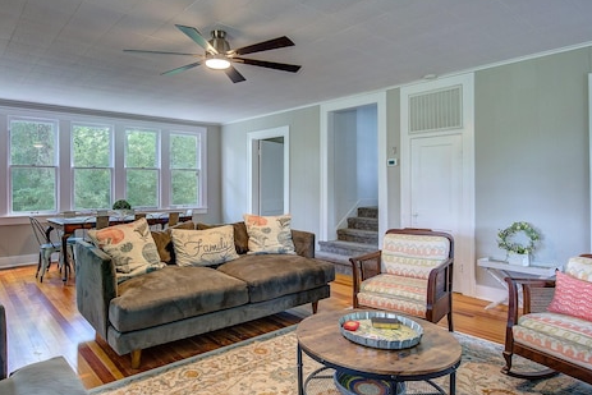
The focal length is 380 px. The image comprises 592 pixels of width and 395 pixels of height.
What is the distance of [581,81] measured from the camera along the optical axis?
3.84 m

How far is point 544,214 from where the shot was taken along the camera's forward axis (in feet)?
13.6

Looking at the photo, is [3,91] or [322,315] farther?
[3,91]

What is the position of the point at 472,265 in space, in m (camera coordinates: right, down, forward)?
(1.95, 0.75, 4.62)

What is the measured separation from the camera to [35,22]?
270cm

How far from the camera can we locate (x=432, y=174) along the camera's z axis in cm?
490

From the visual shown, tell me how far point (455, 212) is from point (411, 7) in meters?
2.70

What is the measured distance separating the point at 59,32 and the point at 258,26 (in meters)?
1.66

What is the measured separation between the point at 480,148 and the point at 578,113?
2.98 feet

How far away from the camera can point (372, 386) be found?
217 cm

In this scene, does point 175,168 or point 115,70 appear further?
point 175,168

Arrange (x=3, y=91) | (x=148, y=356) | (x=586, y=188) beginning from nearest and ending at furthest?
(x=148, y=356) < (x=586, y=188) < (x=3, y=91)

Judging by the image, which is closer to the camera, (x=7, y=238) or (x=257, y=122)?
(x=7, y=238)

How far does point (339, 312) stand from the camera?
8.59ft

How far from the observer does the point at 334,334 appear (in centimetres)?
226

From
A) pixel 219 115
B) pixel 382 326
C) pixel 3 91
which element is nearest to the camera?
pixel 382 326

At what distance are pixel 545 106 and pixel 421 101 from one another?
1.29 metres

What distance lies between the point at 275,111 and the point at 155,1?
440 cm

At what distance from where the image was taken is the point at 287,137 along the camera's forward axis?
6712 millimetres

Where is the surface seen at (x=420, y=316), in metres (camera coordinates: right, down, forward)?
(0.93, 0.90, 3.13)

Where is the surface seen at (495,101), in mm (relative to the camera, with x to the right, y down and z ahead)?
(2128, -1048, 4356)

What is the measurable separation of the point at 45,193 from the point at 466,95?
20.6 ft

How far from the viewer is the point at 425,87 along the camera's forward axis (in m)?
4.86
